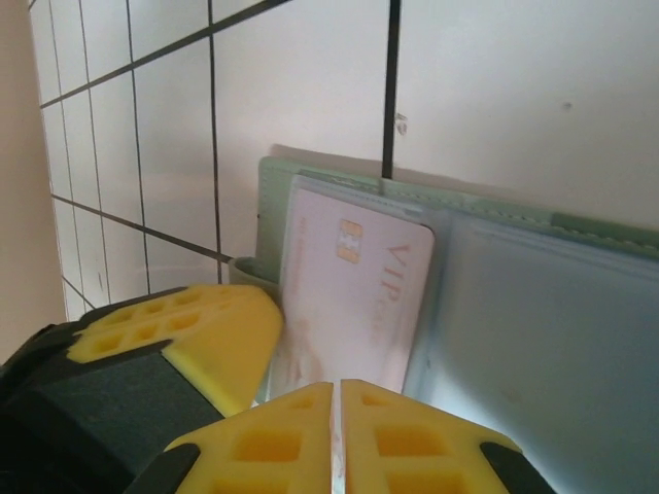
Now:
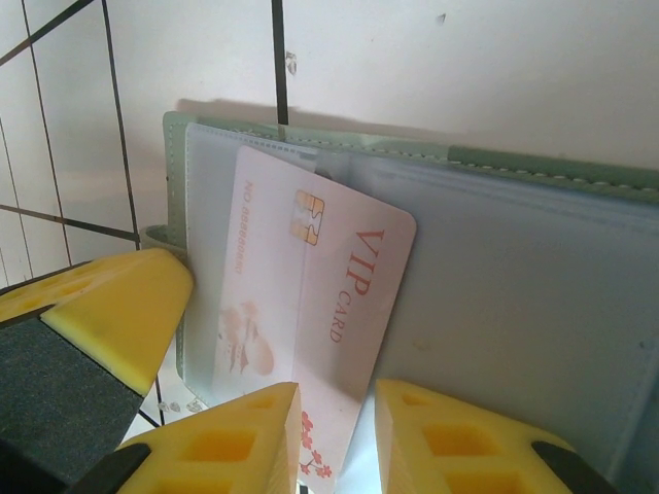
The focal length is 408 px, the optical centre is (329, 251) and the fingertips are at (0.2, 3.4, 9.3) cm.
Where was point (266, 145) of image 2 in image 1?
[366, 198]
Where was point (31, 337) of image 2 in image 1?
[152, 369]
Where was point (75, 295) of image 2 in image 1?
[188, 332]
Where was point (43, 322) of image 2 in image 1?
[164, 357]
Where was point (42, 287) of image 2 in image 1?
[148, 313]
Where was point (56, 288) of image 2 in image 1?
[164, 318]
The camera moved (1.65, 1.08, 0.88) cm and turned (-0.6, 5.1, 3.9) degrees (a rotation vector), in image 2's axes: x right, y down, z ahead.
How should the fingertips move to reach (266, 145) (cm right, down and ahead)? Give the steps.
Same point in image 1: (366, 198)
Lens distortion: small
Corrected for the turn = (366, 198) rotated by (0.6, -5.1, -3.9) degrees = (326, 193)
Parallax in x = 326 − 266 = 60 px
Pixels from centre = 326 − 329 = -3 px
Depth = (focal length × move right − pixels from centre × move ahead) / parallax = (408 × 1.65 − (-3) × 0.88) / 60 = (673.2 − (-2.64)) / 60 = 675.84 / 60 = 11.3 cm
Right of the camera = (x − centre x) × depth / focal length = (266 − 329) × 11.3 / 408 = -1.7 cm
Down from the camera = (y − centre y) × depth / focal length = (145 − 251) × 11.3 / 408 = -2.9 cm
From the fingertips = (right, down, depth) − fingertips = (-1.7, -2.9, 11.3) − (0.2, 3.4, 9.3) = (-1.9, -6.3, 2.0) cm
If I closed now, would that point be between the fingertips? no
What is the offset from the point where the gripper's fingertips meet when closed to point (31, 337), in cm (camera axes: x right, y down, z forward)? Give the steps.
Same point in image 1: (152, 369)
Lens distortion: small
Corrected for the turn = (152, 369) rotated by (0.6, -5.1, -3.9) degrees = (117, 383)
Parallax in x = 117 − 31 = 86 px
Pixels from centre = 117 − 329 = -212 px
Depth = (focal length × move right − pixels from centre × move ahead) / parallax = (408 × 1.65 − (-212) × 0.88) / 86 = (673.2 − (-186.56)) / 86 = 859.76 / 86 = 10.0 cm
Right of the camera = (x − centre x) × depth / focal length = (31 − 329) × 10.0 / 408 = -7.3 cm
Down from the camera = (y − centre y) × depth / focal length = (337 − 251) × 10.0 / 408 = 2.1 cm
From the fingertips = (right, down, depth) − fingertips = (-7.3, 2.1, 10.0) − (0.2, 3.4, 9.3) = (-7.5, -1.3, 0.7) cm
If I closed now, would that point be between the fingertips? no
